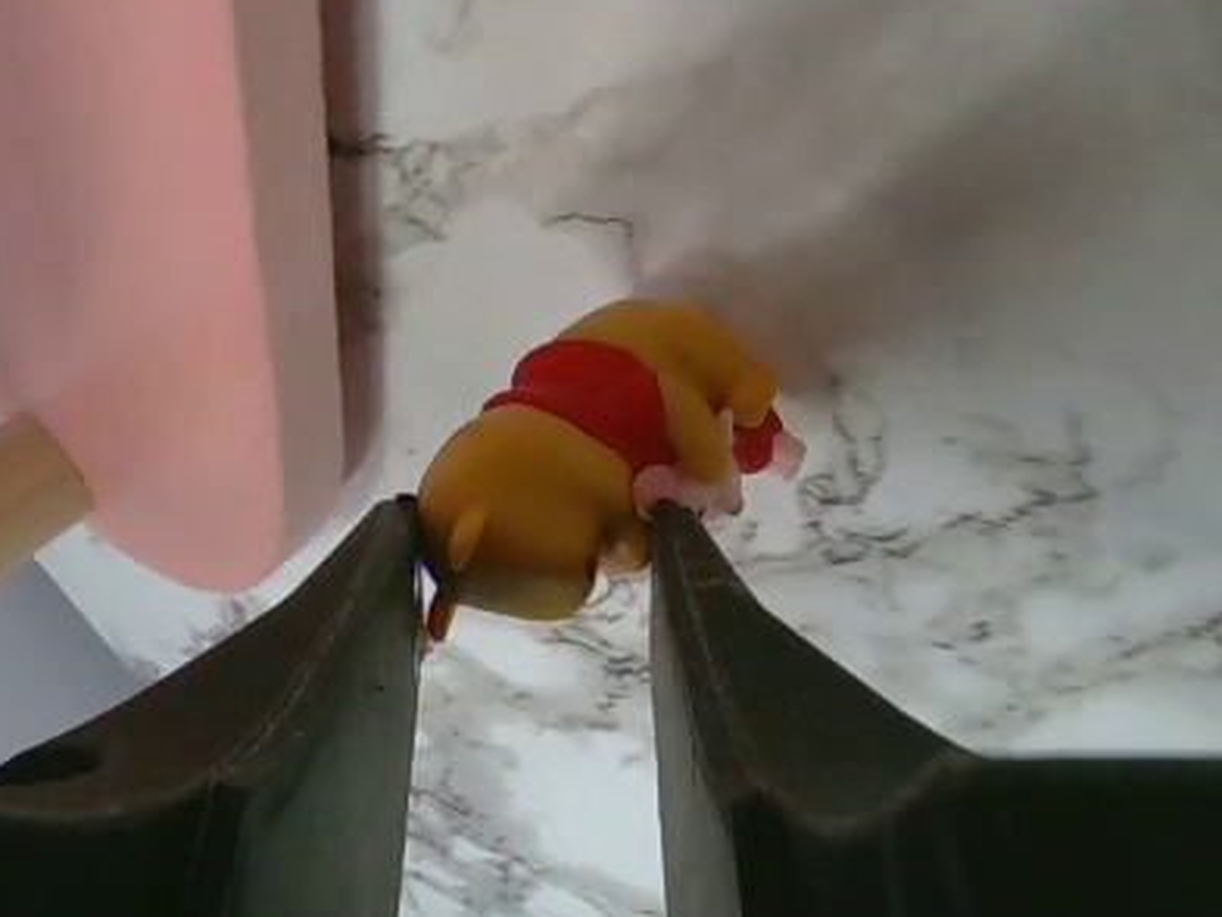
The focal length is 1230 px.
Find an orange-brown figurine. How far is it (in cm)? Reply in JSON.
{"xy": [640, 410], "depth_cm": 14.3}
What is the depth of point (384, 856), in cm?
11.1
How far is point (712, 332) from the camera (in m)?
0.155
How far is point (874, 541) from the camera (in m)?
0.176
